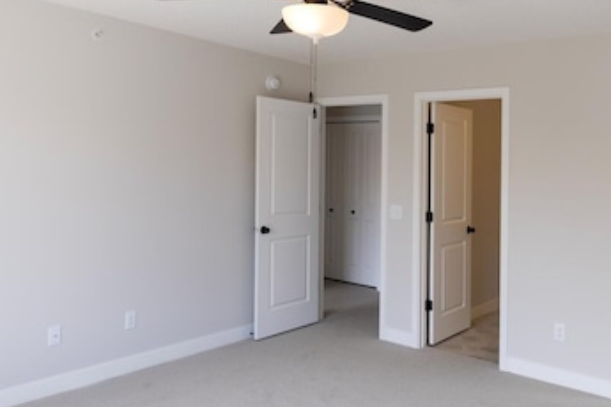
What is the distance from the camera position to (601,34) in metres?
4.04

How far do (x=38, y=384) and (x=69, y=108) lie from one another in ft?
5.68

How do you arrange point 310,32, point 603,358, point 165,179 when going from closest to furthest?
point 310,32
point 603,358
point 165,179

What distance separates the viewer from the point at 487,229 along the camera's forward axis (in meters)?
6.40

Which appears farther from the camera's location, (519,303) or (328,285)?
(328,285)

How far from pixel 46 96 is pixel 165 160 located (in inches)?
36.9

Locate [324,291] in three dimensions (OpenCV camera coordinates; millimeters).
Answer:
(243, 1070, 7701)

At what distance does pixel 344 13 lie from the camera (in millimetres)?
2710

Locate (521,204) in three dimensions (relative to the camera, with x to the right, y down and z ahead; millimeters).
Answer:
(1526, 6, 4412)

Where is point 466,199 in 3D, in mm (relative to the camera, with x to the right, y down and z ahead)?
(1464, -38, 5717)

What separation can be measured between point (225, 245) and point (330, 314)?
1645 millimetres

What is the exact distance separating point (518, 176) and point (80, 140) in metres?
2.93

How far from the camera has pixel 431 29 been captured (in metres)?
4.22

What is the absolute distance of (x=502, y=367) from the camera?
14.7 feet

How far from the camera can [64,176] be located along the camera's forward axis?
4192mm

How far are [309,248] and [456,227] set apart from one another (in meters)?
1.34

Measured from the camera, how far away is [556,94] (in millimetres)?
4252

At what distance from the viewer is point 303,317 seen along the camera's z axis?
5.82m

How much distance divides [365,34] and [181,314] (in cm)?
245

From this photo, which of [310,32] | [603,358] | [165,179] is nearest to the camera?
[310,32]

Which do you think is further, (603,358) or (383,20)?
(603,358)

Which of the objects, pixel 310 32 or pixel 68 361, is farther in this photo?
pixel 68 361

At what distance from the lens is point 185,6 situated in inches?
156
